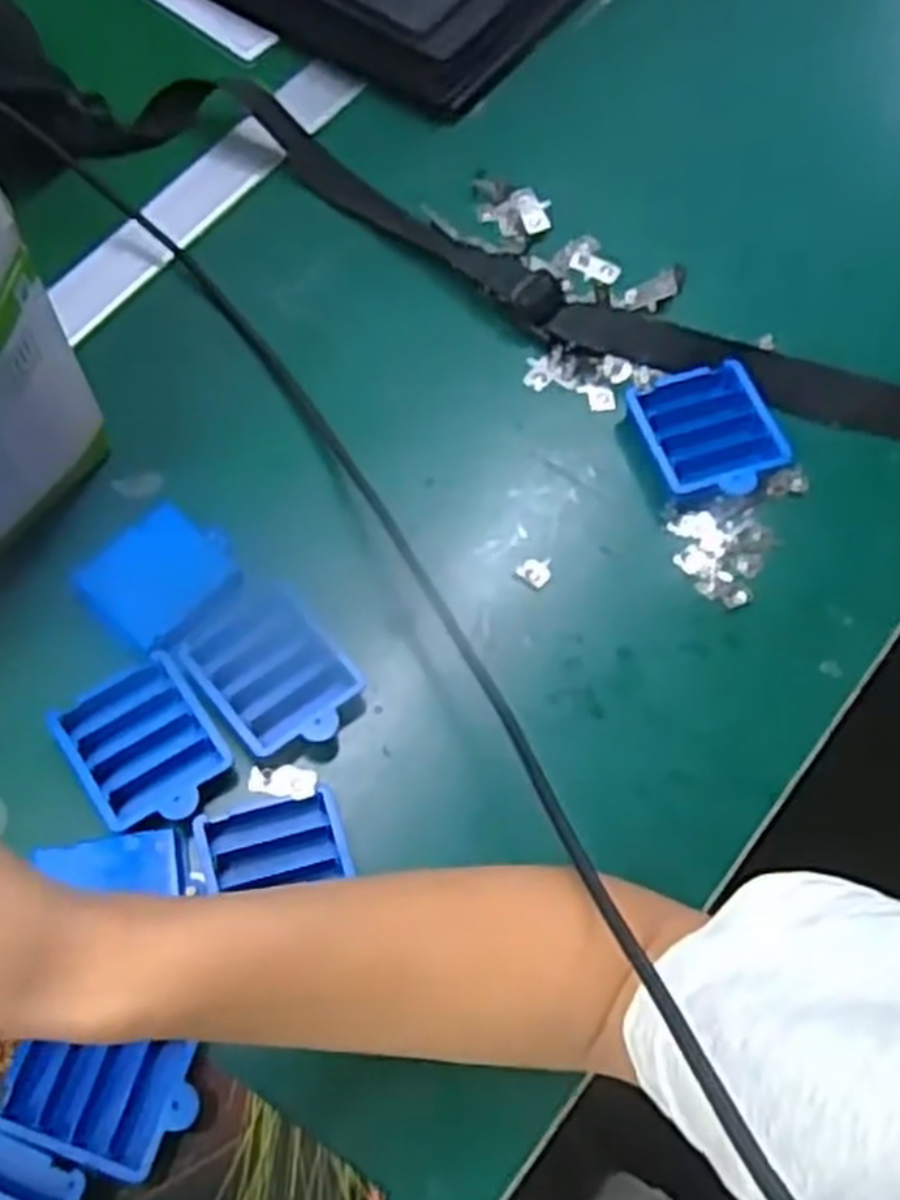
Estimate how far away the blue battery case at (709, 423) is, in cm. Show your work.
Edges: (682, 372), (743, 496)
Physical span ~ 7.3 cm
Span in pixels = sqrt((743 - 682)**2 + (496 - 372)**2) = 138 px
Focal length ~ 1030 px
Distance = focal length * physical span / span in pixels = 1030 * 7.3 / 138 = 54.5 cm
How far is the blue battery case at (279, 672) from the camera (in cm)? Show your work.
Edges: (216, 601), (329, 743)
Physical span ~ 8.9 cm
Span in pixels = sqrt((329 - 216)**2 + (743 - 601)**2) = 181 px
Distance = focal length * physical span / span in pixels = 1030 * 8.9 / 181 = 50.6 cm
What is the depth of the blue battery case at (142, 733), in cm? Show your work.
Edges: (108, 682), (189, 818)
Physical span ~ 7.5 cm
Span in pixels = sqrt((189 - 108)**2 + (818 - 682)**2) = 158 px
Distance = focal length * physical span / span in pixels = 1030 * 7.5 / 158 = 48.9 cm
